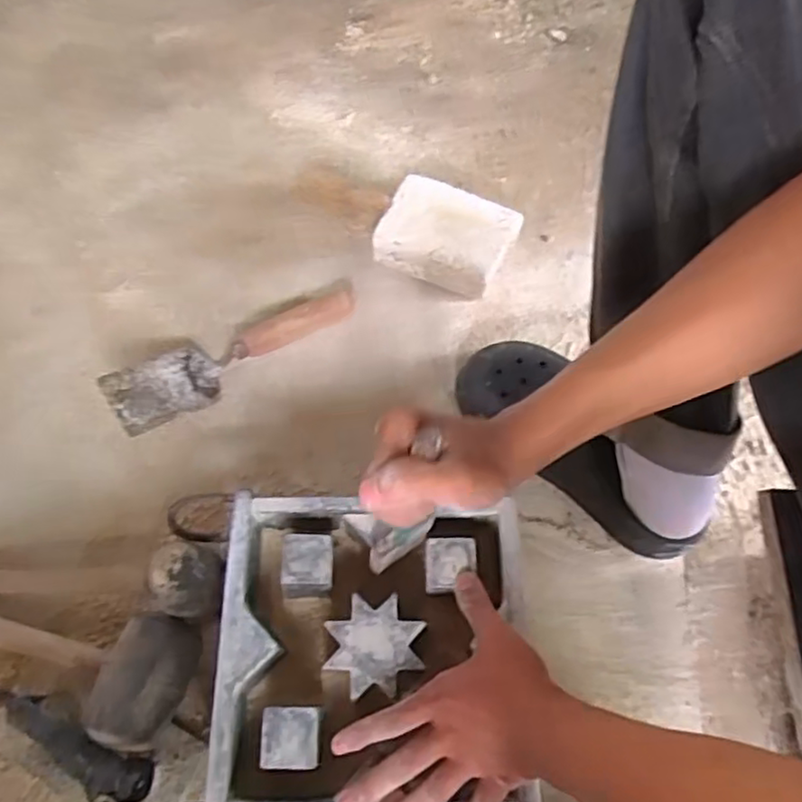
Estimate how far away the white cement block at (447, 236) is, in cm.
75.7
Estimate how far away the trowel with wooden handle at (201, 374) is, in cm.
70.0
